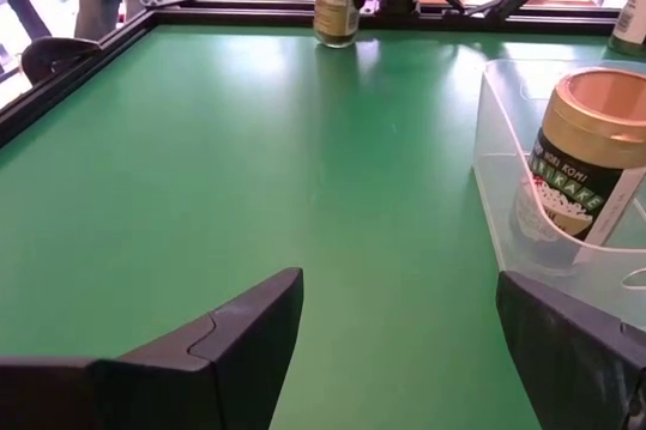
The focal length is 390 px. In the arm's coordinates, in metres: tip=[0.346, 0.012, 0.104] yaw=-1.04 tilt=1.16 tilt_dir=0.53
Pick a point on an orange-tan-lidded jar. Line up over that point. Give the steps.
Orange-tan-lidded jar: pixel (596, 150)
Where the gripper would land: (388, 428)
Offset right in the image ≈ 0.092 m
Offset up in the image ≈ 0.078 m
Image right, in the arm's axes = (cos(yaw), sin(yaw)) = (cos(-1.04), sin(-1.04)) = (0.506, -0.862)
Image up, in the arm's axes = (-sin(yaw), cos(yaw)) = (0.862, 0.506)
Move = offset right × image right + offset up × image up = 0.092 × (0.506, -0.862) + 0.078 × (0.862, 0.506) = (0.114, -0.040) m
Target = tip + move = (0.346, 0.012) + (0.114, -0.040) = (0.460, -0.028) m
Distance to move = √(0.114² + (-0.040)²) = 0.121 m
Already lined up (within 0.02 m)? 0.121 ≥ 0.02, so no
